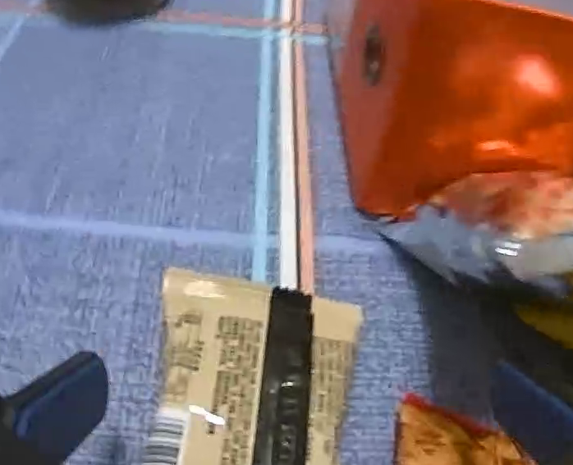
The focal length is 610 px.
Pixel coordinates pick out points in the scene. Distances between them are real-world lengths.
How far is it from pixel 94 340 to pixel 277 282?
7.0 centimetres

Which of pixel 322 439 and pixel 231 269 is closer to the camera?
pixel 322 439

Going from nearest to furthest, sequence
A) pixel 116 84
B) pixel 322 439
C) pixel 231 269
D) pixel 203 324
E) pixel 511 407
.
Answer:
1. pixel 511 407
2. pixel 322 439
3. pixel 203 324
4. pixel 231 269
5. pixel 116 84

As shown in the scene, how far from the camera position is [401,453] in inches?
6.87

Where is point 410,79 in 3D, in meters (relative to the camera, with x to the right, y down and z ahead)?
(0.043, -0.053, 0.206)

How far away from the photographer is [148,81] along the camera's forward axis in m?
0.297

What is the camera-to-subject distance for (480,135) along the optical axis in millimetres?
225

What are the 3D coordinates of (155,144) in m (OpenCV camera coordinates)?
(-0.059, -0.039, 0.267)

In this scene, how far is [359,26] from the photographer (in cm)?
26.0

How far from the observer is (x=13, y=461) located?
0.074 m

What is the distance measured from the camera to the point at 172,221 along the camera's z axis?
240mm

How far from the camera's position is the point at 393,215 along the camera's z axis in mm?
253

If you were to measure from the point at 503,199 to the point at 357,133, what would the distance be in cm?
10.8

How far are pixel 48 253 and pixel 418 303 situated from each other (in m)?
0.142

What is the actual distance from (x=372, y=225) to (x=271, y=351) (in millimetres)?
87

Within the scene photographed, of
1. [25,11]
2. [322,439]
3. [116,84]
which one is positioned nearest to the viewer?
[322,439]

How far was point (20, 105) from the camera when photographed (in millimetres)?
275

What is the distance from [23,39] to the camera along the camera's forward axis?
31.1 cm

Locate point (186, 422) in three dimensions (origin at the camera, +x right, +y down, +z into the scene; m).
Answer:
(-0.028, 0.053, 0.165)

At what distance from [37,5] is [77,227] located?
18.6 cm

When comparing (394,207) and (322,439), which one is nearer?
(322,439)

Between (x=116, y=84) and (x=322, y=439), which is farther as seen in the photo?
(x=116, y=84)

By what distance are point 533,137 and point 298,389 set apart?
0.444ft
